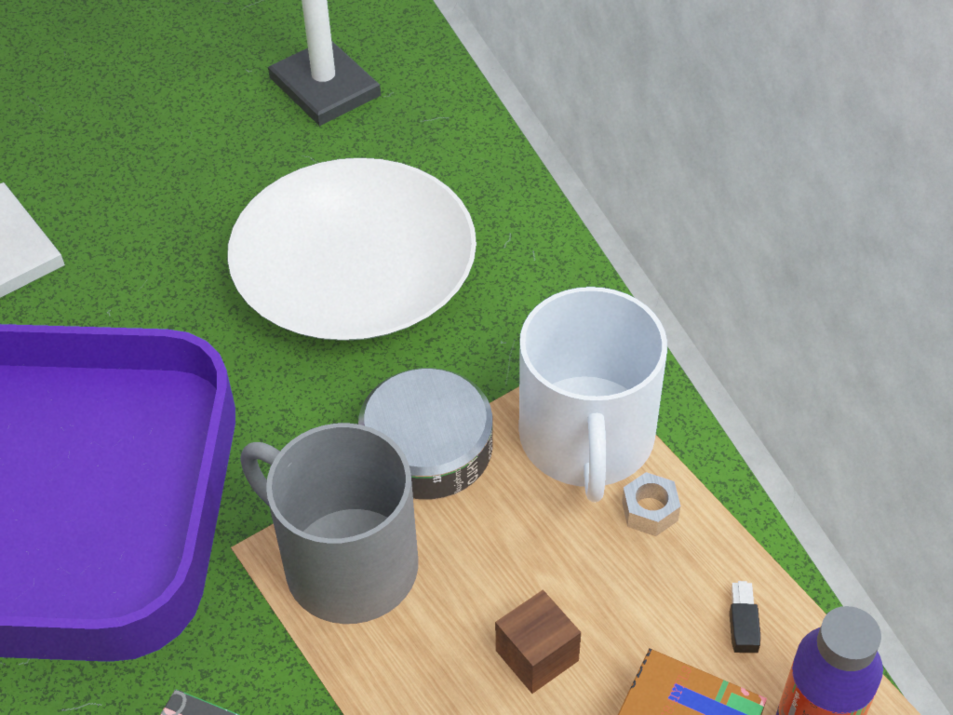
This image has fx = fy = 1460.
Q1. Distance of the can at <434, 427> from the lens? In centimeters, please. Roughly is fine.
A1. 92

Q2. Distance of the mug at <341, 503> from the lens? In centimeters, please. Roughly is fine.
A2. 91

Q3. Distance of the bowl at <352, 249> from the lens? In centimeters, please. Roughly is fine.
A3. 106

Q4. Distance of the bottle at <835, 667> from the lens? In centimeters, please. Roughly is fine.
A4. 74

Q5. Distance of the point at <621, 405> from the lens? In centimeters, please. Roughly is fine.
A5. 87

Q6. Distance of the point at <345, 344> from the lens? In centimeters, please. Roughly is fine.
A6. 101

Q7. I'd like the distance from the camera to the point at <368, 91>. In centimeters, please. Roughly is fine.
A7. 115

